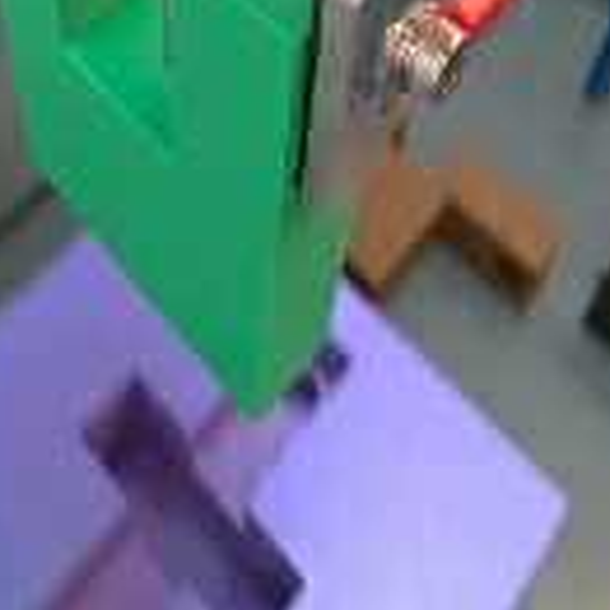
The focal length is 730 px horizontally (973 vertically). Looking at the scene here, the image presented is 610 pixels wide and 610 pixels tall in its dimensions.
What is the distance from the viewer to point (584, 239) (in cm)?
46.8

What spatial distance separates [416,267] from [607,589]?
159mm

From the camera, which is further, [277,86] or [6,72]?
[6,72]

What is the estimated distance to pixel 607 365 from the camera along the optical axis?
1.402ft

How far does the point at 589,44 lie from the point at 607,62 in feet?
0.181

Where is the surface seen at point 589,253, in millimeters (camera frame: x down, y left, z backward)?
(-24, -171, -463)

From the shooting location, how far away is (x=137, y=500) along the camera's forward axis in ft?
1.131

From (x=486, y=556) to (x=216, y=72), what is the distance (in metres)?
0.221

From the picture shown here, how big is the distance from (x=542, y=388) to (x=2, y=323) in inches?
11.19

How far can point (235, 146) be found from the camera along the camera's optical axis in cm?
14.9

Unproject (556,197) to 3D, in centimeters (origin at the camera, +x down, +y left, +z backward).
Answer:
(-5.2, -15.9, -48.2)

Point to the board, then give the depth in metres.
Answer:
[388,603], 0.297 metres

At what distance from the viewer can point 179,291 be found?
202 millimetres

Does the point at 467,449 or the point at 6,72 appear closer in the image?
the point at 467,449

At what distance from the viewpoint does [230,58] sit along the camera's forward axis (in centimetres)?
13.6

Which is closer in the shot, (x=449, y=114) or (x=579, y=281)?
(x=579, y=281)

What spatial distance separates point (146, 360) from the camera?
1.085 feet

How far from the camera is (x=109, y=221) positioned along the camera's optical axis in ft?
0.704
